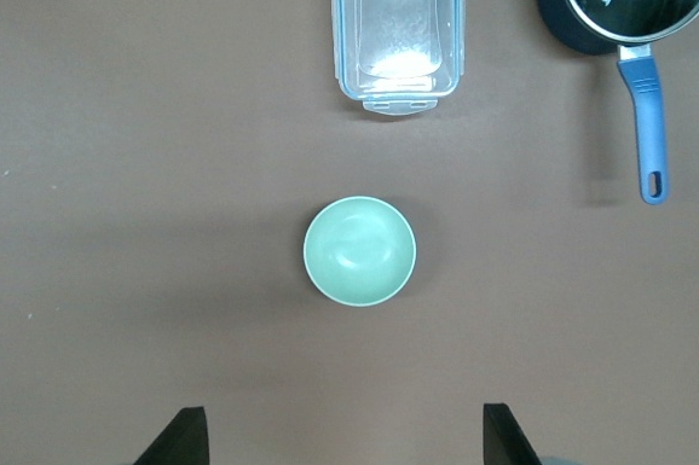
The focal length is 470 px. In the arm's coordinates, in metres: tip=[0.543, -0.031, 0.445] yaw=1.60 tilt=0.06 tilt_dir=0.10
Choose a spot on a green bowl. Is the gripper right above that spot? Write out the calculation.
Green bowl: at (358, 242)
Going straight down, the gripper lands at: (363, 231)
Error right in the image ≈ -0.006 m
Error up in the image ≈ -0.013 m
Image right, in the arm's axes = (cos(yaw), sin(yaw)) = (cos(1.60), sin(1.60)) = (-0.029, 1.000)
Image up, in the arm's axes = (-sin(yaw), cos(yaw)) = (-1.000, -0.029)
Move = error right · image right + error up · image up = -0.006 · (-0.029, 1.000) + (-0.013) · (-1.000, -0.029) = (0.013, -0.006) m
Goal = tip + move = (0.543, -0.031) + (0.013, -0.006) = (0.556, -0.037) m
Distance to move = √(0.013² + (-0.006)²) = 0.014 m
Lined up (within 0.02 m)? 0.014 < 0.02, so yes
